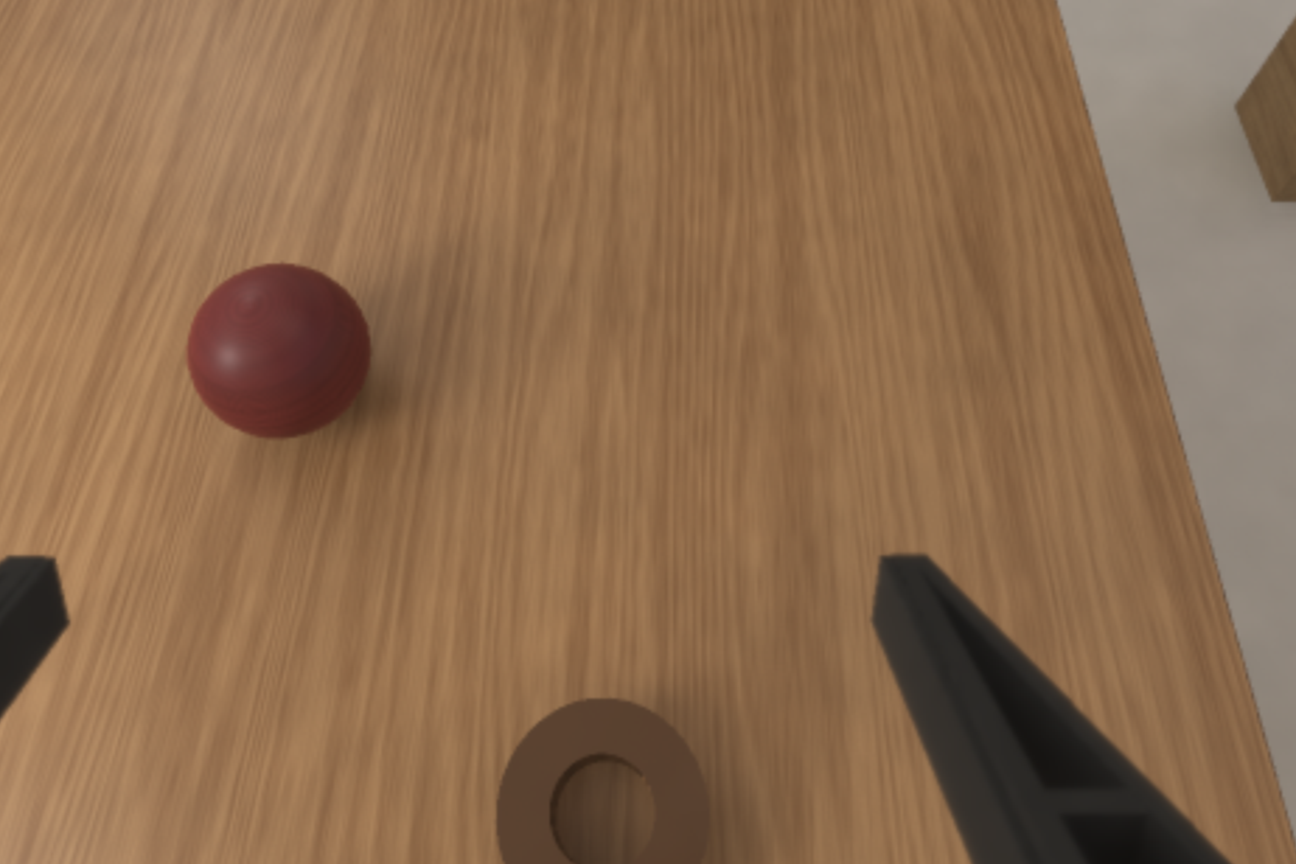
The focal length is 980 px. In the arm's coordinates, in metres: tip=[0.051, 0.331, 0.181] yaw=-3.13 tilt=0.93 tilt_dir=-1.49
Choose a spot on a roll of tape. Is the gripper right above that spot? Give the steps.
Roll of tape: pixel (540, 803)
Where the gripper would land if lowered vertically: (622, 810)
Offset right in the image ≈ -0.024 m
Offset up in the image ≈ 0.001 m
Image right, in the arm's axes = (cos(yaw), sin(yaw)) = (cos(-3.13), sin(-3.13)) = (-1.000, -0.012)
Image up, in the arm's axes = (-sin(yaw), cos(yaw)) = (0.012, -1.000)
Move = offset right × image right + offset up × image up = -0.024 × (-1.000, -0.012) + 0.001 × (0.012, -1.000) = (0.024, -0.001) m
Goal = tip + move = (0.051, 0.331) + (0.024, -0.001) = (0.075, 0.330) m
Distance to move = √(0.024² + (-0.001)²) = 0.024 m
Lined up (within 0.02 m)? 0.024 ≥ 0.02, so no
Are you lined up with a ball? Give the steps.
Ball: pixel (279, 352)
Where the gripper would land if lowered vertically: (622, 810)
Offset right in the image ≈ -0.113 m
Offset up in the image ≈ 0.138 m
Image right, in the arm's axes = (cos(yaw), sin(yaw)) = (cos(-3.13), sin(-3.13)) = (-1.000, -0.012)
Image up, in the arm's axes = (-sin(yaw), cos(yaw)) = (0.012, -1.000)
Move = offset right × image right + offset up × image up = -0.113 × (-1.000, -0.012) + 0.138 × (0.012, -1.000) = (0.115, -0.137) m
Goal = tip + move = (0.051, 0.331) + (0.115, -0.137) = (0.166, 0.194) m
Distance to move = √(0.115² + (-0.137)²) = 0.179 m
Lined up (within 0.02 m)? 0.179 ≥ 0.02, so no
